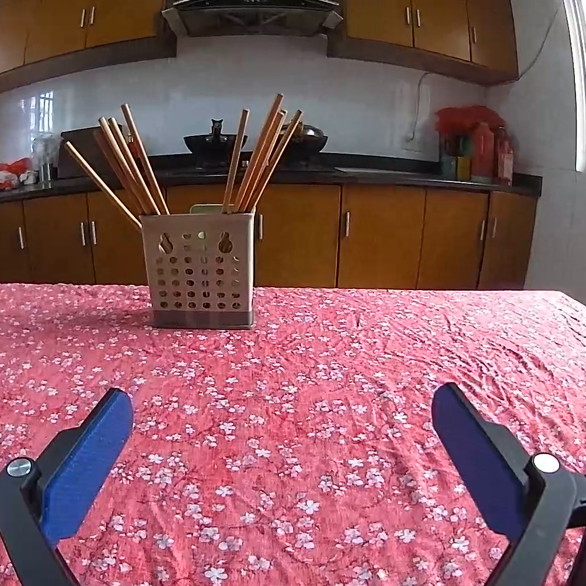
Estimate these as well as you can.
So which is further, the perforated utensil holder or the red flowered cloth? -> the perforated utensil holder
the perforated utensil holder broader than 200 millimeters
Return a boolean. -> false
